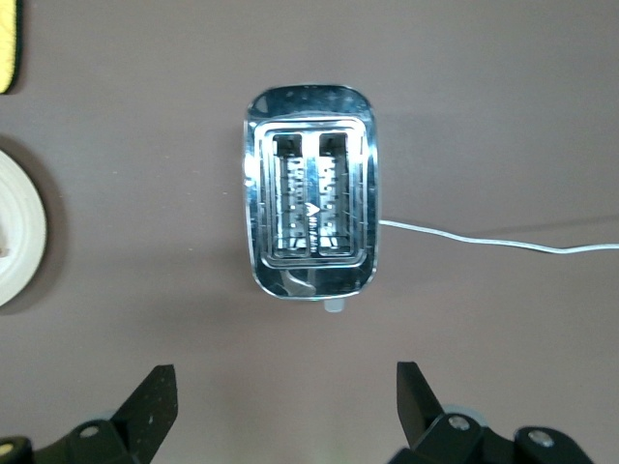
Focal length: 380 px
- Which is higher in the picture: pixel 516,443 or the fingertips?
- The fingertips.
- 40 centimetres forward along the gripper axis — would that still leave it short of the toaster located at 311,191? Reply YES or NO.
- NO.
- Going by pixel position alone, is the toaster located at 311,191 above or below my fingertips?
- Above.
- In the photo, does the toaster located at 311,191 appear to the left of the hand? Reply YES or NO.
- NO.
